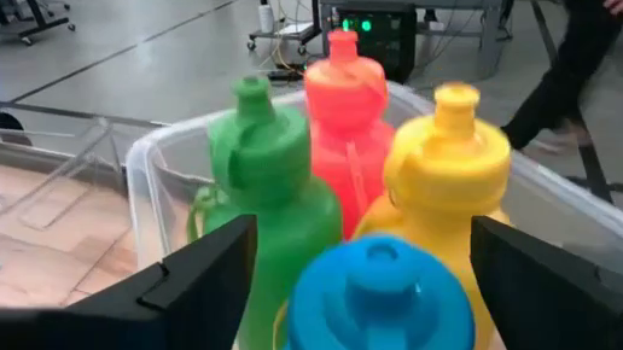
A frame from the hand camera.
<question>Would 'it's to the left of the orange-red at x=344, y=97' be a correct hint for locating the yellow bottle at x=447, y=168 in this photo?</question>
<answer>no</answer>
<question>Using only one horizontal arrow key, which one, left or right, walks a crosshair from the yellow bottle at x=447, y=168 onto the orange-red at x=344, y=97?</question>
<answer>left</answer>
